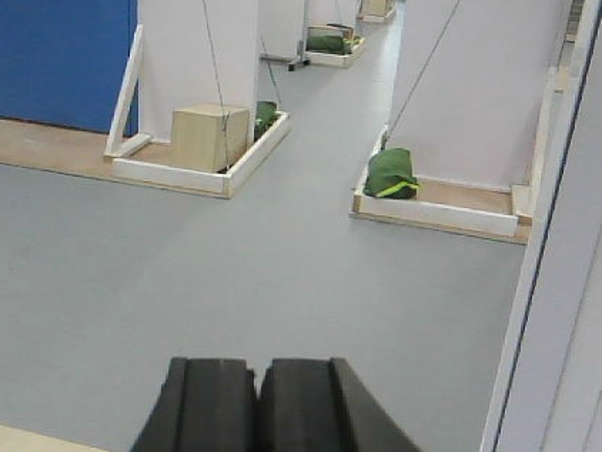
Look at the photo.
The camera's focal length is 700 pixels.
From where this photo was taken, how far away is the spot at pixel [313, 447]?

About 0.09 metres.

From where this photo was taken, how far away is the spot at pixel [230, 370]?

About 0.11 metres.

From where this photo was taken, how far away is the spot at pixel [181, 157]?

About 2.99 metres.

From where this photo was taken, how far away is the spot at pixel [47, 409]?

About 1.60 metres.

From where this photo was taken, how far away is the spot at pixel [216, 257]?

About 2.40 metres.

From where this photo was taken, how far away is the spot at pixel [197, 161]?

About 2.98 metres.

